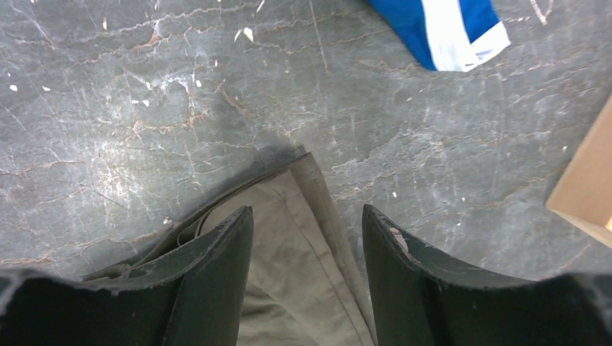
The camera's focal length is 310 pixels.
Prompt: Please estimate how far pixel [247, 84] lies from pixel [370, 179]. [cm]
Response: 11.4 cm.

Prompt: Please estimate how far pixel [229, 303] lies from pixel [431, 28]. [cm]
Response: 18.9 cm.

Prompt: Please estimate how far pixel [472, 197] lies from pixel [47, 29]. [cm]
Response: 31.8 cm.

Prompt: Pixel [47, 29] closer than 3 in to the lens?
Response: No.

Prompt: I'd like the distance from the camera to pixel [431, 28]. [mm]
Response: 191 mm.

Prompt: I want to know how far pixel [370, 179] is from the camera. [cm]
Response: 24.0 cm.

